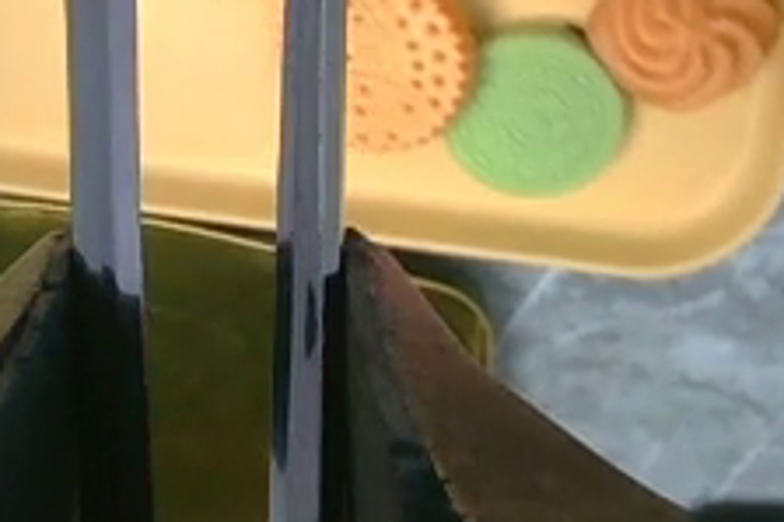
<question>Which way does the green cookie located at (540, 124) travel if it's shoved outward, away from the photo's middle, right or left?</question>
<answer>Right</answer>
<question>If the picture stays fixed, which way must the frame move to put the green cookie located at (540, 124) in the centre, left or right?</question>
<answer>Right</answer>
